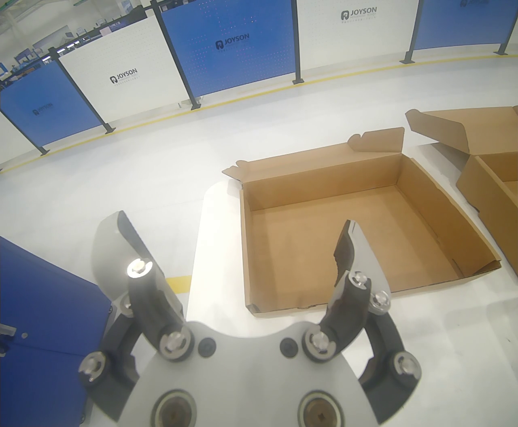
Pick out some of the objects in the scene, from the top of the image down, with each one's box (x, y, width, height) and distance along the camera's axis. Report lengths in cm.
blue partition panel: [163, 0, 132, 96]; 234.3 cm
white partition panel: [297, 0, 121, 70]; 224.6 cm
white partition panel: [61, 16, 127, 106]; 253.3 cm
open cardboard box: [223, 128, 277, 185]; 40.2 cm

